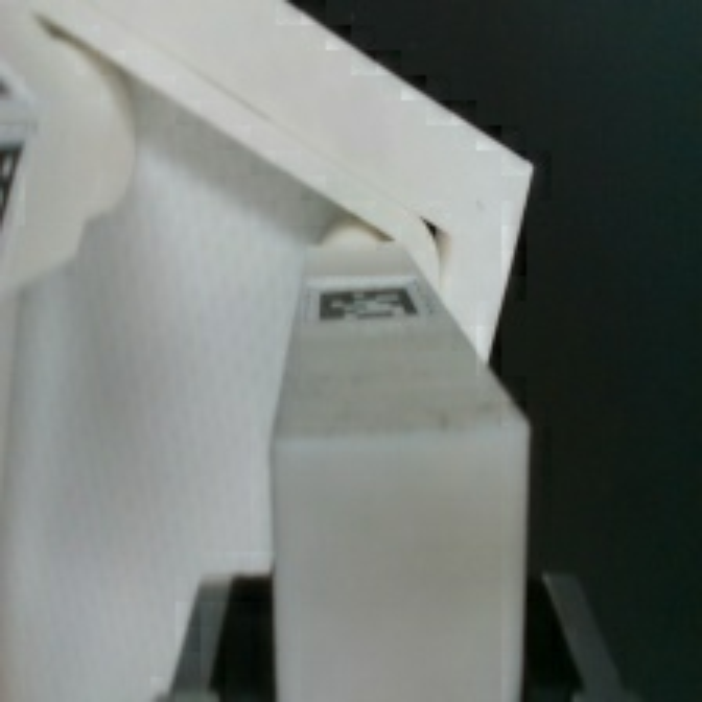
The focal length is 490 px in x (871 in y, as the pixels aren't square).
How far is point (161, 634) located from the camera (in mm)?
216

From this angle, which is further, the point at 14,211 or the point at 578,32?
the point at 578,32

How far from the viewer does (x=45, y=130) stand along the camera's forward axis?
0.127m

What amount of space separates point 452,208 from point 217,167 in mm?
89

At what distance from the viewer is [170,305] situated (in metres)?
0.197

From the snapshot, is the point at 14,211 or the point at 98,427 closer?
the point at 14,211

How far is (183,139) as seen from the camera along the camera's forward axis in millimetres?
188

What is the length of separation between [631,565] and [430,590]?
0.190 meters

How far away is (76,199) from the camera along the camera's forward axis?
0.155 m

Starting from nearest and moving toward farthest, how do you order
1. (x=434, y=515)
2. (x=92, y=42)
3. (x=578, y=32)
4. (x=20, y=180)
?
(x=434, y=515) < (x=20, y=180) < (x=92, y=42) < (x=578, y=32)

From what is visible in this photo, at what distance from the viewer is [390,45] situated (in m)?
0.185

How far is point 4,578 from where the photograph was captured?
0.211 meters

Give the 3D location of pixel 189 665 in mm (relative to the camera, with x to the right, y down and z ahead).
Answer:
(-24, 26, 73)

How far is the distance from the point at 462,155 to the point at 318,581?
0.402 ft

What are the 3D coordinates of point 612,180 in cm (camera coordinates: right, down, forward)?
(9.9, -3.6, 19.2)

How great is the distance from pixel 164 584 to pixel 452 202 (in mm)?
150

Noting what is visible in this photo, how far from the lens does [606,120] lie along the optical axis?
189mm

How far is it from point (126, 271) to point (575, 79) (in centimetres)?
17.7

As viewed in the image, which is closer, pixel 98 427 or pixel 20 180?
pixel 20 180

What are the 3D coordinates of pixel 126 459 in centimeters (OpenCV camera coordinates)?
(-9.5, 2.6, 20.5)

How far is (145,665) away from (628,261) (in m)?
0.223

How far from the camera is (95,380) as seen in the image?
0.201 metres

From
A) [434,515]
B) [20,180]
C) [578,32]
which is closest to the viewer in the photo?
[434,515]
